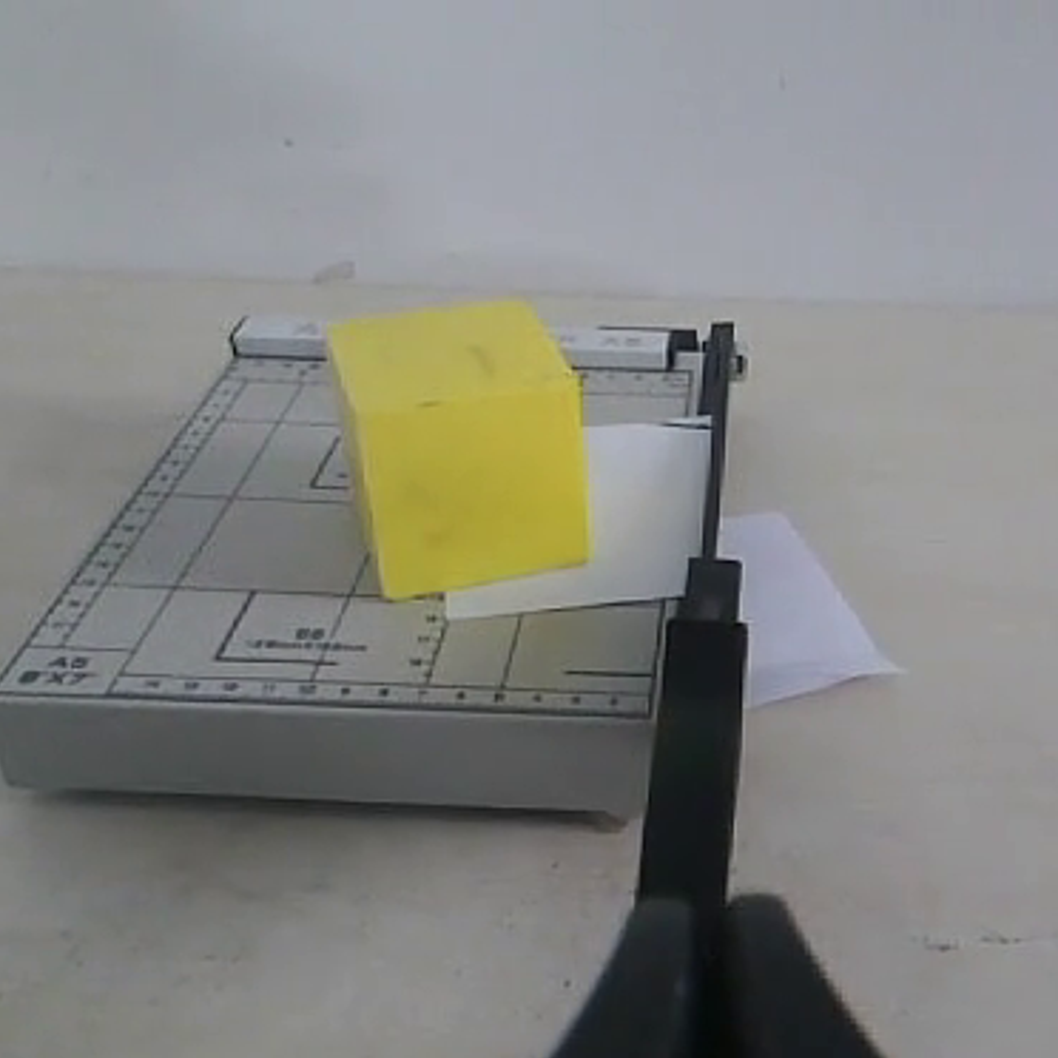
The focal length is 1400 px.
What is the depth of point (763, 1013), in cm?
9.5
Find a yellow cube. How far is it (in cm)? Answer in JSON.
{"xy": [465, 442], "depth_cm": 38.3}
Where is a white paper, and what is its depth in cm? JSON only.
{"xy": [811, 641], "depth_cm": 45.4}
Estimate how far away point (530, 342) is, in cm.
40.4
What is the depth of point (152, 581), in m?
0.409
